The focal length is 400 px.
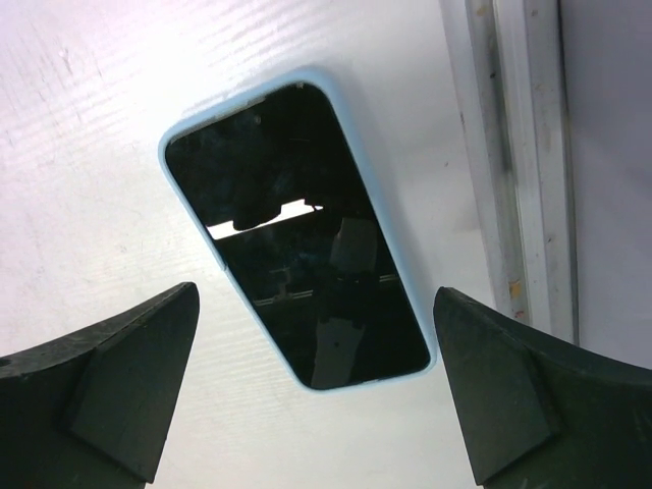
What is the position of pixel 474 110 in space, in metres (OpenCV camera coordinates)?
(0.057, -0.050, 0.151)

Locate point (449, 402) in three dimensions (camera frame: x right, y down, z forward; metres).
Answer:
(0.072, 0.092, 0.229)

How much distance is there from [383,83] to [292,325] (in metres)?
0.118

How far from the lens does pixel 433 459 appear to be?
10.18 inches

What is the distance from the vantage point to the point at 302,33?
0.140 metres

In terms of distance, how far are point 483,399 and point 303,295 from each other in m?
0.100

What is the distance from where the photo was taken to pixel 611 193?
150 mm

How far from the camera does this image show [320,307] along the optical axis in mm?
191

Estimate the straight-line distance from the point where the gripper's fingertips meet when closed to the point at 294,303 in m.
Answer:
0.044

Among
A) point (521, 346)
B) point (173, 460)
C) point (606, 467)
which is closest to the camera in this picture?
point (606, 467)

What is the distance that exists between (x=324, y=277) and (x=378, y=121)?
7.2 centimetres

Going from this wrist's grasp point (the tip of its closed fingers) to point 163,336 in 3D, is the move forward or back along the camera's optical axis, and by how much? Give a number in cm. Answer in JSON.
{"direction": "back", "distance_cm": 3.3}

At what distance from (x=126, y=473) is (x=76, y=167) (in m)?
0.133

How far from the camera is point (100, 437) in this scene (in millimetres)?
83

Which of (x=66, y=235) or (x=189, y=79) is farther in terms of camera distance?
(x=66, y=235)

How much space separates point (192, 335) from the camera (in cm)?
14.4

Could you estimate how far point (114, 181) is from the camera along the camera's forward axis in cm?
17.6

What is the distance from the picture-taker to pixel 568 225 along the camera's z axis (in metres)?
0.178

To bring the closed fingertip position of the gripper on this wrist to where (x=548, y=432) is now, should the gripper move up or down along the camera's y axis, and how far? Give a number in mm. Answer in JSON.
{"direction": "down", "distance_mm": 17}

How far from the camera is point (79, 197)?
0.594 feet

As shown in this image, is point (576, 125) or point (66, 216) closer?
point (576, 125)

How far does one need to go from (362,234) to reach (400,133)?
0.142ft

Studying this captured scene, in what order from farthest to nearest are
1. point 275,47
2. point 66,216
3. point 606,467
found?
1. point 66,216
2. point 275,47
3. point 606,467

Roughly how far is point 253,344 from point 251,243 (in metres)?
0.071

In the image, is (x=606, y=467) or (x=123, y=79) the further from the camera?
(x=123, y=79)

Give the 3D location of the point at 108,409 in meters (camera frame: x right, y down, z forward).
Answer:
(-0.047, 0.036, 0.086)

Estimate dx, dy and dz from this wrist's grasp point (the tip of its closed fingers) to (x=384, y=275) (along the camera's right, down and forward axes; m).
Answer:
(0.030, -0.004, 0.029)
